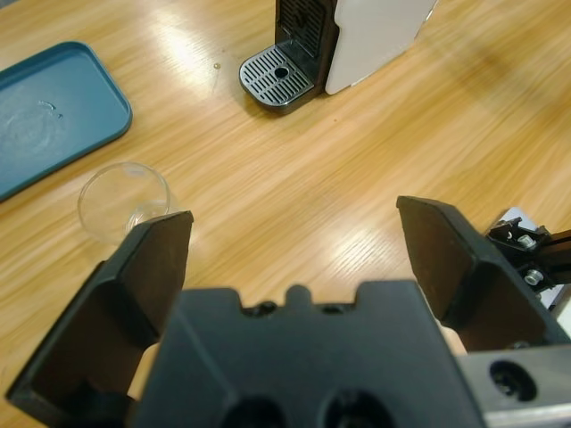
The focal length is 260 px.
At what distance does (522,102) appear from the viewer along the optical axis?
16.24 inches

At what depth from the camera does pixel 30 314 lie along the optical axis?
261mm

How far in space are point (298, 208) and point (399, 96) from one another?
235mm

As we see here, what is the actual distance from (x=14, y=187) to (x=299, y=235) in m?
0.32

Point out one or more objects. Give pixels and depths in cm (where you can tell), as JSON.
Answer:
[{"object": "white coffee machine", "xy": [357, 36], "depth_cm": 29.9}, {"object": "blue tray", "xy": [49, 111], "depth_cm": 32.1}, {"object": "small clear glass", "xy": [123, 201]}]

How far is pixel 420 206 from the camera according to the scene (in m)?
0.10

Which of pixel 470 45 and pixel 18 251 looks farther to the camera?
pixel 470 45

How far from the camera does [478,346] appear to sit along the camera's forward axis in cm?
7.8

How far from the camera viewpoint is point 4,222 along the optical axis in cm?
28.1

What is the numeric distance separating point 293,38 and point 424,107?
0.21m

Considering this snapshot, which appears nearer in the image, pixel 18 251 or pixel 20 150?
pixel 18 251

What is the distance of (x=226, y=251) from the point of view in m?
0.30

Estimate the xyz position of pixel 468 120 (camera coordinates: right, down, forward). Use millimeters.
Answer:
(262, -163, 389)

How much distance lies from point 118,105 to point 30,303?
247 millimetres

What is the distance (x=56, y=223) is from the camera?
288 millimetres

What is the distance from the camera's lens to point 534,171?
37.7cm

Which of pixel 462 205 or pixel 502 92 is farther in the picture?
pixel 502 92

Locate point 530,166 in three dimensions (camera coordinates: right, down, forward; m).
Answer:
(0.347, -0.094, 0.379)
